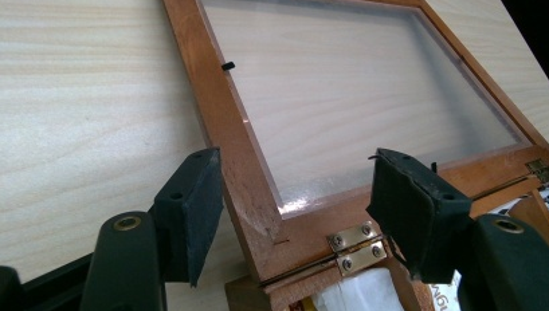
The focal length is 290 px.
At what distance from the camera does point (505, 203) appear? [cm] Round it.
17 cm.
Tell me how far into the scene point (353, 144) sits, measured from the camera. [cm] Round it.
20 cm.
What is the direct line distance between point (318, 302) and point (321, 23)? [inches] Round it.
8 in.
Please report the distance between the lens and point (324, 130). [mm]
196 mm.
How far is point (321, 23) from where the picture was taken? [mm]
235 mm.
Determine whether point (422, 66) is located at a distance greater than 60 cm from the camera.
No.
